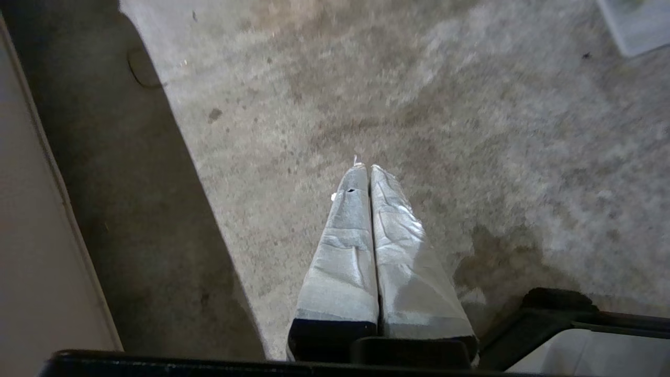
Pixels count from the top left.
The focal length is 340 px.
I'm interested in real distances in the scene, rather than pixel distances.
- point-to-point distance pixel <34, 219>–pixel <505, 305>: 0.691 m
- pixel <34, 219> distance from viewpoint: 0.388 m
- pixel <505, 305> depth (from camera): 0.581 m
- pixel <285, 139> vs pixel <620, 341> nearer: Pixel <620, 341>
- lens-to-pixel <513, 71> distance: 0.604 m
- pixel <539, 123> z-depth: 0.598 m
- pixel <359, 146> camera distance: 0.602 m
